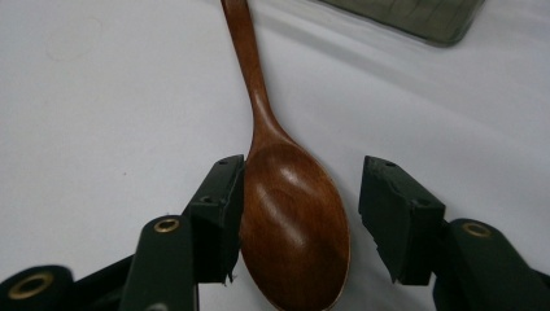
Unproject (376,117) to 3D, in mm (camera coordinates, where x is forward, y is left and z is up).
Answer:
(132, -48, 18)

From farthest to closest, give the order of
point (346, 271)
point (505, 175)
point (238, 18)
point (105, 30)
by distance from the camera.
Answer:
point (105, 30) > point (238, 18) > point (505, 175) > point (346, 271)

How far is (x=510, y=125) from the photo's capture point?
0.403 feet

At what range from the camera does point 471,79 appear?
13.4 cm

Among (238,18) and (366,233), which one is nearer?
(366,233)

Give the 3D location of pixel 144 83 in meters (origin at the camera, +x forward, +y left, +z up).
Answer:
(0.160, 0.074, 0.041)

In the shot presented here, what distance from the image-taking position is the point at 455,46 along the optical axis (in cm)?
14.3

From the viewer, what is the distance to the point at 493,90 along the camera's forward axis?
0.130 metres

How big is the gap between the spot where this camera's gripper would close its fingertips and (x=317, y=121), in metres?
0.035

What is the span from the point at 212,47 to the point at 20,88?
12.4 centimetres

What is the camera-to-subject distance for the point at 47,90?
0.170 metres

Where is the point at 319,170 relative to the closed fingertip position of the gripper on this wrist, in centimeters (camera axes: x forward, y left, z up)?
(-1.6, -0.7, 0.1)

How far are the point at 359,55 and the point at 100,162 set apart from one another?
5.70 inches

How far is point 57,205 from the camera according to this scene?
0.135 m

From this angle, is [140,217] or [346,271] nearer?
[346,271]

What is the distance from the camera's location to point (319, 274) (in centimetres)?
8.6

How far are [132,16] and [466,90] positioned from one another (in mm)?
203

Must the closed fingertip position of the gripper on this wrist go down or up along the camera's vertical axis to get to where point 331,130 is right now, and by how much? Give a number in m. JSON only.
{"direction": "up", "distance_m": 0.018}

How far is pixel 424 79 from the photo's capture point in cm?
13.7

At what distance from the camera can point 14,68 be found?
0.183 meters

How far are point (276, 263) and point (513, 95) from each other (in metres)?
0.131

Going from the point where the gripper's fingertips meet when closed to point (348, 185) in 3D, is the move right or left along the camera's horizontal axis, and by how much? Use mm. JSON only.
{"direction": "right", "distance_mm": 23}

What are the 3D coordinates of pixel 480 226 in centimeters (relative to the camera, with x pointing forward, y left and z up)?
(6.5, -4.8, -1.7)

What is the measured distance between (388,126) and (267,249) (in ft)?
0.263

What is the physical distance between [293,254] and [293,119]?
6.9cm

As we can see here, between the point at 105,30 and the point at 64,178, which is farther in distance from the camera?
the point at 105,30

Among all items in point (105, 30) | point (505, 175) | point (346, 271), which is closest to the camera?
point (346, 271)
